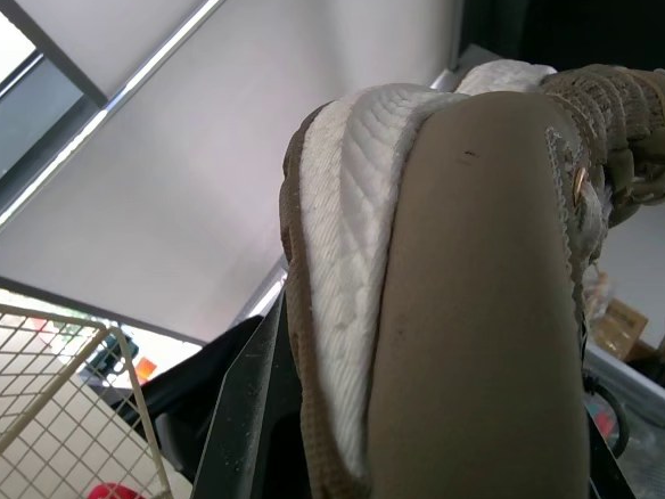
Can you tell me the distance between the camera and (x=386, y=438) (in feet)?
0.21

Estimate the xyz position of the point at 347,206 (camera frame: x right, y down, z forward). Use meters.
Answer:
(0.002, -0.007, 0.071)

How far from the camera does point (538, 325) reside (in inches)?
2.59

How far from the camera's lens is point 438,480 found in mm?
59

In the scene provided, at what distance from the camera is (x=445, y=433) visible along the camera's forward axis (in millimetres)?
61

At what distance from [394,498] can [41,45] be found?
3.466 ft

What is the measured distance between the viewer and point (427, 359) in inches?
2.55

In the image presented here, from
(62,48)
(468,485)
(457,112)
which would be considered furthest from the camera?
(62,48)

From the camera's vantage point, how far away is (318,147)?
80 millimetres

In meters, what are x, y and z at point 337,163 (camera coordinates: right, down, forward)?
(0.001, -0.015, 0.075)

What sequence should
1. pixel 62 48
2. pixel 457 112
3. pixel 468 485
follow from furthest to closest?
pixel 62 48 > pixel 457 112 > pixel 468 485

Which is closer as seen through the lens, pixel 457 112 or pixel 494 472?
pixel 494 472

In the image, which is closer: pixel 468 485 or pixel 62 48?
pixel 468 485

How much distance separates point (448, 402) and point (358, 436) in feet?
0.04

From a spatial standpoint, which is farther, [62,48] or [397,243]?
[62,48]

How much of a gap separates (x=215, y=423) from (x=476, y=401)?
3.8 centimetres

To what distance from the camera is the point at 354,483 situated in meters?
0.06

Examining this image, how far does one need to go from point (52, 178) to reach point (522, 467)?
1.11m

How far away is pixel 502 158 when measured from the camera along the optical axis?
7.4 cm

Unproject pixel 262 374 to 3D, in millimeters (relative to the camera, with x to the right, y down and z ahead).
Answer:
(-11, 19, 70)

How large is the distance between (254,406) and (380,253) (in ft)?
0.10

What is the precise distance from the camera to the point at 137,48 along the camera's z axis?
100.1 cm
